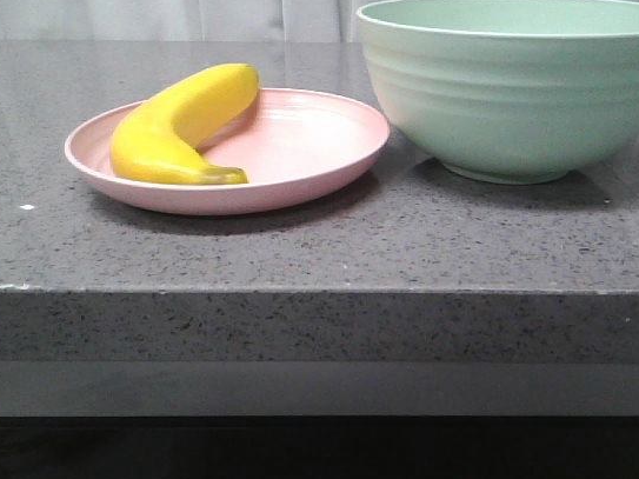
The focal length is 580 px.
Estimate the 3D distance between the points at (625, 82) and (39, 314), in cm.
29.1
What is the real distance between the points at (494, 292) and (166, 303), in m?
0.14
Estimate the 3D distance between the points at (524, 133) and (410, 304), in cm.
10.8
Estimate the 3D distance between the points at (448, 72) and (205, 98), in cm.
17.3
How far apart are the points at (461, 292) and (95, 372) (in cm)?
18.8
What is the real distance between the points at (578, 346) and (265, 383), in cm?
15.2
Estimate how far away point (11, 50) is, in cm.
84.8
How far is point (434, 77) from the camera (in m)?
0.29
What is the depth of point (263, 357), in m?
0.26
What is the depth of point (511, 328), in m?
0.26
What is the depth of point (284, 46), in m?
0.84
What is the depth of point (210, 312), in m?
0.25
